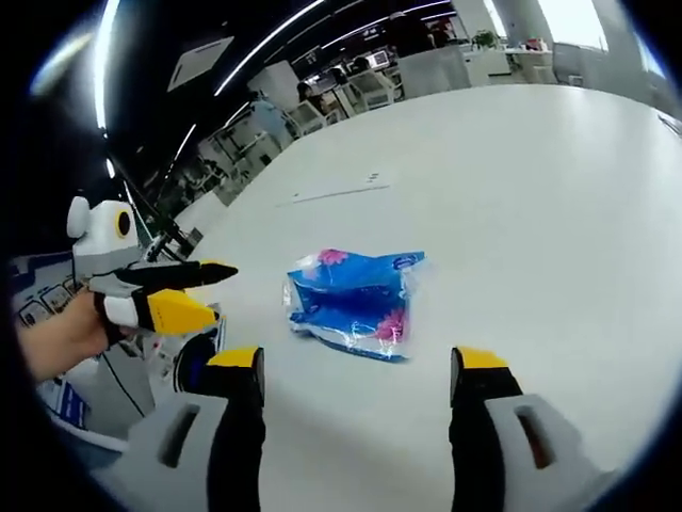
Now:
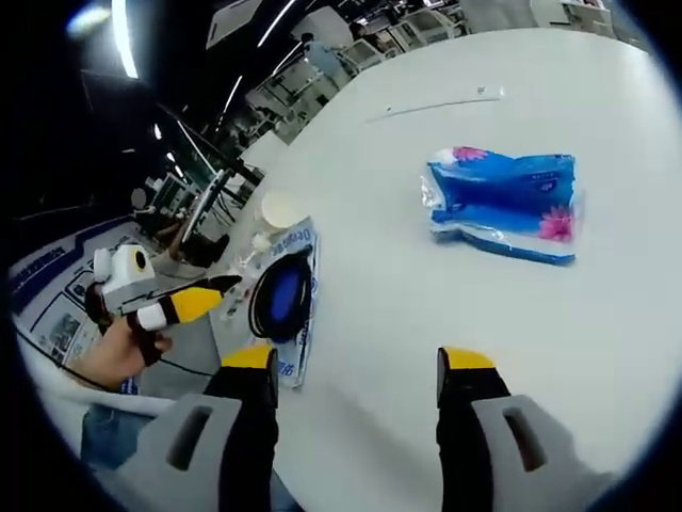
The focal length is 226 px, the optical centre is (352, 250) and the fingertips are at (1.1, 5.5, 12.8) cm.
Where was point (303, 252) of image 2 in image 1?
[210, 333]
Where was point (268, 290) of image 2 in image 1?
[187, 361]
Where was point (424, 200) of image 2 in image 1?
[285, 304]
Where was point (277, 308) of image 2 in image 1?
[194, 377]
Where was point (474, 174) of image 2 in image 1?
[321, 285]
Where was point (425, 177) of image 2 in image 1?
[288, 282]
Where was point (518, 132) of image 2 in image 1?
[390, 225]
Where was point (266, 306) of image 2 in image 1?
[187, 373]
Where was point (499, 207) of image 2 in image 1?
[348, 309]
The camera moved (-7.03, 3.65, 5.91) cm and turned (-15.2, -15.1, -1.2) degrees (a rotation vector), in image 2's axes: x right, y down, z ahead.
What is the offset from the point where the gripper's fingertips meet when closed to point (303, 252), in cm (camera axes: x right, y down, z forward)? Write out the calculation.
Match in image 1: (210, 333)
Lens distortion: too large to triangulate
Estimated depth: about 27.7 cm
Right of the camera = (x - centre x) * depth / focal length = (303 - 352) * 27.7 / 226 = -6.0 cm
Down from the camera = (y - centre y) * depth / focal length = (252 - 250) * 27.7 / 226 = 0.2 cm
From the fingertips = (right, down, depth) - fingertips = (-6.0, 0.2, 27.7) - (1.1, 5.5, 12.8) = (-7.1, -5.3, 14.9) cm
Would closing now pinch that exact spot? no
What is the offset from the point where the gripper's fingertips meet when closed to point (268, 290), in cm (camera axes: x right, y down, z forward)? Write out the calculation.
Match in image 1: (187, 361)
Lens distortion: too large to triangulate
Estimated depth: about 28.4 cm
Right of the camera: about -11.3 cm
Down from the camera: about 5.4 cm
From the fingertips = (right, down, depth) - fingertips = (-11.3, 5.4, 28.4) - (1.1, 5.5, 12.8) = (-12.4, -0.1, 15.6) cm
Would closing now pinch that exact spot? no
